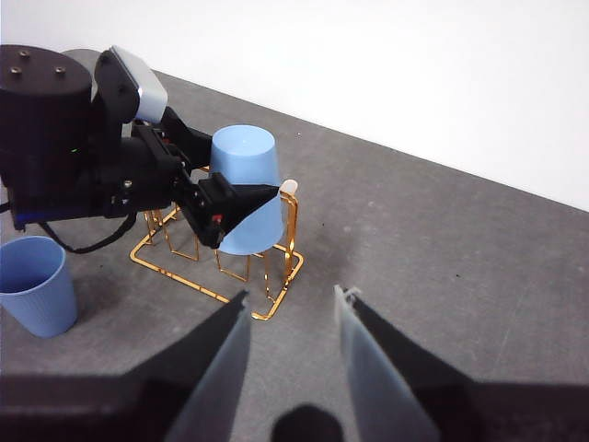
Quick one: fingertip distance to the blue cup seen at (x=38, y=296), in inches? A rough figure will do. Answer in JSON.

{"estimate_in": 16}

